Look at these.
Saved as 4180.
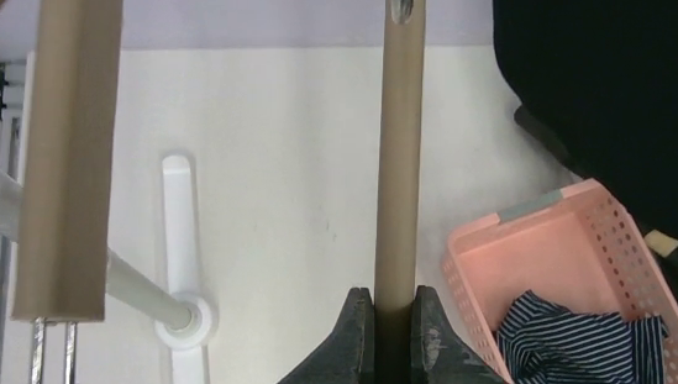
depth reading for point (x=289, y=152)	646 mm
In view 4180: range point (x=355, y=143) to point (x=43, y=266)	539 mm
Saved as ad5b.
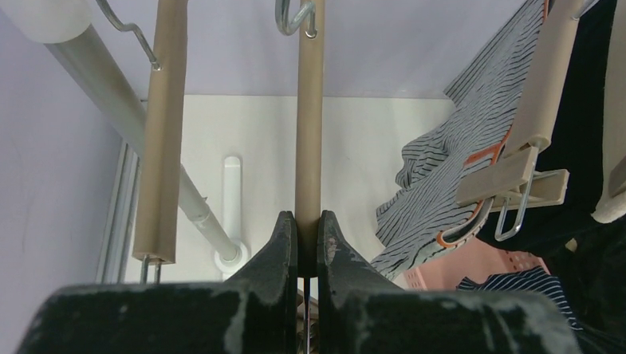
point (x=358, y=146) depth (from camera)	699 mm
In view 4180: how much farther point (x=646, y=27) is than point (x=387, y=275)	179 mm
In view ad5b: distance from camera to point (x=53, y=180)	488 mm
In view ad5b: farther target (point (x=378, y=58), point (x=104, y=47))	Point (x=378, y=58)
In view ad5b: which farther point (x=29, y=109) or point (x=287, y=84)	Point (x=287, y=84)
